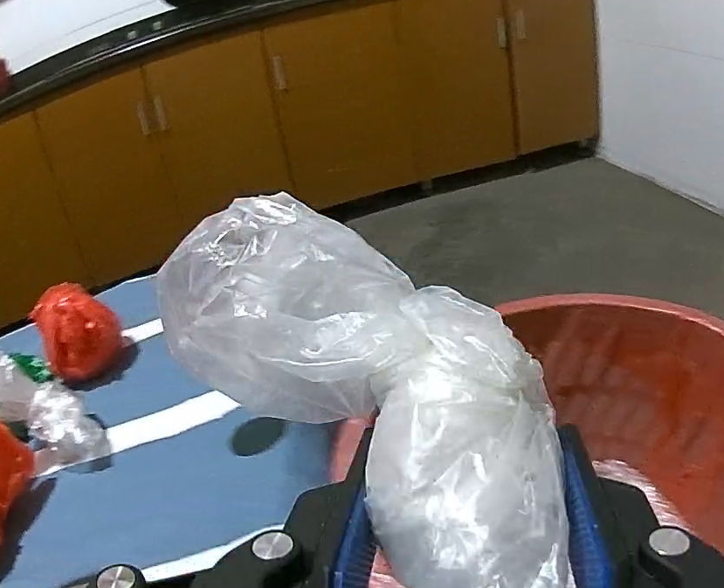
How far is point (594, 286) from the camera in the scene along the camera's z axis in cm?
121.8

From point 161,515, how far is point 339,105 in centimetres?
151.8

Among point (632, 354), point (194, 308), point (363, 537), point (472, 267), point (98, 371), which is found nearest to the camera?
point (363, 537)

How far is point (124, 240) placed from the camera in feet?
5.366

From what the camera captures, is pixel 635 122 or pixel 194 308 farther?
pixel 635 122

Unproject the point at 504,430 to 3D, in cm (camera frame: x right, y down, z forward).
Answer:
(2.6, 2.6, 9.7)

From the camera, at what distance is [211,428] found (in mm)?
323

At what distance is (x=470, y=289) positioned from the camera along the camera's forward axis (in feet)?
4.337

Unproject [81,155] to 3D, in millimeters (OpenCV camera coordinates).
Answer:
(-887, -420, 1474)

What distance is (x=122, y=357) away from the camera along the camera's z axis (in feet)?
1.387

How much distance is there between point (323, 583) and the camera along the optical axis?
73 millimetres

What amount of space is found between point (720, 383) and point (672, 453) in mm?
79

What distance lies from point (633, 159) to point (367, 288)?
191.2 centimetres

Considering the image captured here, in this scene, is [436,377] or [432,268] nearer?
[436,377]

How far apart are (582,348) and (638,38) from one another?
1.583 meters

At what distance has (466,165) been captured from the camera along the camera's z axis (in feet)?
5.959

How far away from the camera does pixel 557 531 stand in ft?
0.289
